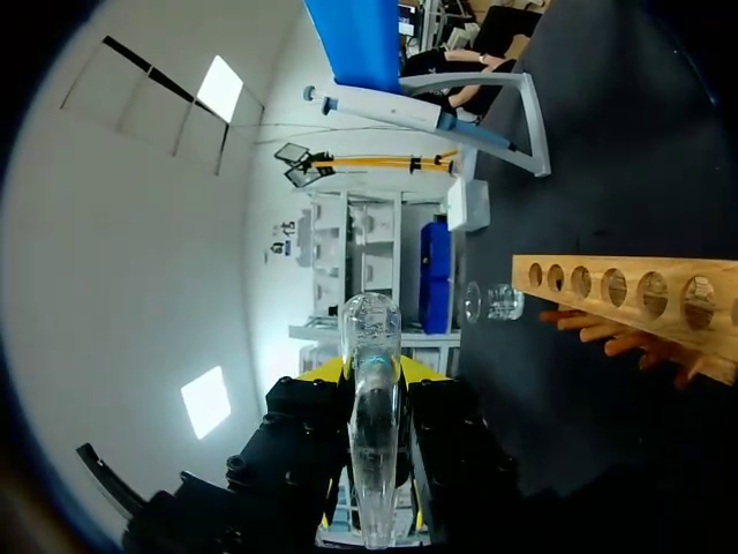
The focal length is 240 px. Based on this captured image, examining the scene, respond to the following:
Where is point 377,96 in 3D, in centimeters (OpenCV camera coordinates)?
(0.4, -17.0, 19.5)

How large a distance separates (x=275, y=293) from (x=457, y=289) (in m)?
1.844

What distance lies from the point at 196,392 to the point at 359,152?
9.180ft

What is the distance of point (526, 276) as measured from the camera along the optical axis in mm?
187

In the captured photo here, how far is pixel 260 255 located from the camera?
2.470m

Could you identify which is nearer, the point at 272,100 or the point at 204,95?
the point at 204,95

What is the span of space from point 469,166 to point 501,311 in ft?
1.058

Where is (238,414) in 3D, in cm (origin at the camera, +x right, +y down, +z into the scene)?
(-160.4, 171.5, 217.1)

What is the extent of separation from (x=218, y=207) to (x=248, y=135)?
3.241 ft

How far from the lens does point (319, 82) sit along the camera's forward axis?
234.1cm

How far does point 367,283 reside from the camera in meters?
1.850

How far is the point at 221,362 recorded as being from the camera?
2.050 m

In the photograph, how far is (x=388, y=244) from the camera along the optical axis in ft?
7.041

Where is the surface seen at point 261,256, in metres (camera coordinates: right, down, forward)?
(-1.234, -0.142, 2.469)

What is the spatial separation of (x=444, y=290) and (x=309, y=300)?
137.3 cm

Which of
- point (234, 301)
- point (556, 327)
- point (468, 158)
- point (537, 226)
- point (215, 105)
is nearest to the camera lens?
point (556, 327)

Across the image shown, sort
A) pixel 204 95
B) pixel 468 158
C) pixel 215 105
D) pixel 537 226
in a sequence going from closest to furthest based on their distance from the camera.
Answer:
pixel 537 226
pixel 468 158
pixel 204 95
pixel 215 105

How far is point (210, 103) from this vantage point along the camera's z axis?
1.467 m

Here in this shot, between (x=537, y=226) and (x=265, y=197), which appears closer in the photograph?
(x=537, y=226)

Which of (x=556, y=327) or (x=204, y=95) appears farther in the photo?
(x=204, y=95)

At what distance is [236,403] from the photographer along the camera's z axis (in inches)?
86.41

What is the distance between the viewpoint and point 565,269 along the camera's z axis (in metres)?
0.129

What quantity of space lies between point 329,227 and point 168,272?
4.572ft
